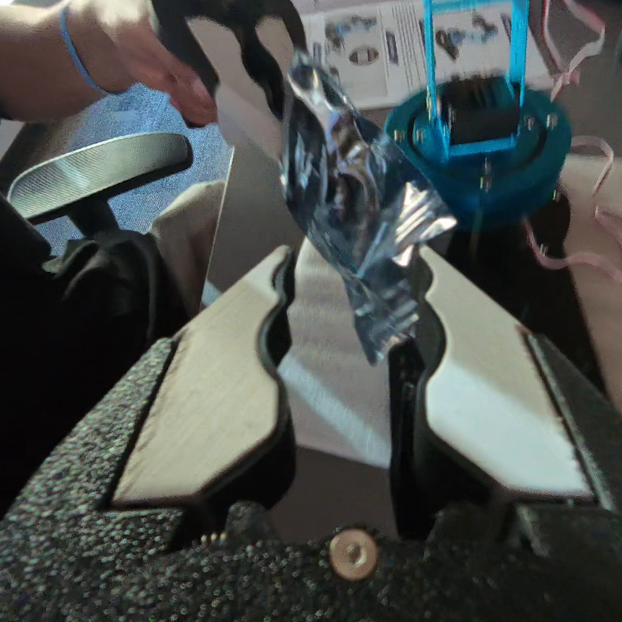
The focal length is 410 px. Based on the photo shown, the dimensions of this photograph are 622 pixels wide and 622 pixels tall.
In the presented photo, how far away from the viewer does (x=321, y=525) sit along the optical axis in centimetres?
24.7

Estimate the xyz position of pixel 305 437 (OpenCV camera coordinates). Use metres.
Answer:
(0.000, 0.080, 0.269)

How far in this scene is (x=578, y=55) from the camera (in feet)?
1.291

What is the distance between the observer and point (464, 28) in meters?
0.450

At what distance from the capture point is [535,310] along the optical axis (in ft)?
0.863

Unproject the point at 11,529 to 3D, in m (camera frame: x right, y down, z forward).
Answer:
(-0.041, 0.030, 0.065)

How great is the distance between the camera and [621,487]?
0.059 metres

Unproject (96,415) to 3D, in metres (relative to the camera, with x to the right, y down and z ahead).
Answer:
(-0.037, 0.018, 0.081)

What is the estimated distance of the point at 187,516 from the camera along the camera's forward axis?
2.55 inches

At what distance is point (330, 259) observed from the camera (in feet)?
0.682

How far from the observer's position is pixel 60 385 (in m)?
0.361

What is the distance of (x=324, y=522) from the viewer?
247 mm
